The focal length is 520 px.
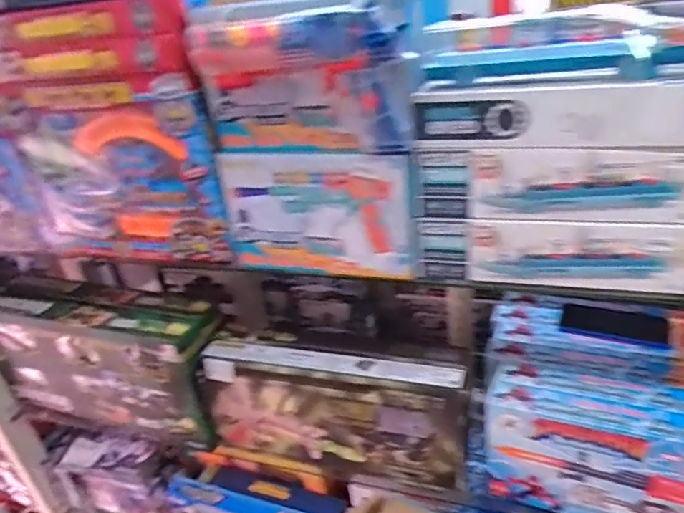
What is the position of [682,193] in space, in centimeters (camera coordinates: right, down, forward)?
(33.3, -6.1, 49.4)

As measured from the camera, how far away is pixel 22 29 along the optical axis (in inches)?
25.71

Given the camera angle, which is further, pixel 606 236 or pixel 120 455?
pixel 120 455

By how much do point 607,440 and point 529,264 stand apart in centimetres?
27.5

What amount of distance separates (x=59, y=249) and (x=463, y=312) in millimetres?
704

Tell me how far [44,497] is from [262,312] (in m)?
0.702

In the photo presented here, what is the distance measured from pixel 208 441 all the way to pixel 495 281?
61.6cm

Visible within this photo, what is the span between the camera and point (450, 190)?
57.4 centimetres

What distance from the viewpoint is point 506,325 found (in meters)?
0.861

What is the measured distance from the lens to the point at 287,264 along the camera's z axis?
2.269ft

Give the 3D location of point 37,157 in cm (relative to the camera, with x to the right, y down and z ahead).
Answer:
(-42.5, -13.9, 73.8)

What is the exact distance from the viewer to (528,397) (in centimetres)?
72.5

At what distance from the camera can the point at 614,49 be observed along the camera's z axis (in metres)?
0.486

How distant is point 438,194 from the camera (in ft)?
1.905

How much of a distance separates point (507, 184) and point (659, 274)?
188 millimetres

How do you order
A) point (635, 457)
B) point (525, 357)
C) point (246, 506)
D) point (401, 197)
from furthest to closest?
point (246, 506) > point (525, 357) > point (635, 457) > point (401, 197)

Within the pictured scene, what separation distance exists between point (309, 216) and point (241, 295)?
1.905 feet

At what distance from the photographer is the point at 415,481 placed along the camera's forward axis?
0.816m

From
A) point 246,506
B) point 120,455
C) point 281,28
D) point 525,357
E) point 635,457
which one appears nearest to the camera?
point 281,28

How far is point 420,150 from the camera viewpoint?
1.848 ft

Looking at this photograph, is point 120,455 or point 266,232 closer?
point 266,232

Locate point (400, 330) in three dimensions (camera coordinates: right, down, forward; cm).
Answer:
(13.4, 16.9, 117.1)

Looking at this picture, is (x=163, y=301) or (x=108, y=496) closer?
(x=163, y=301)
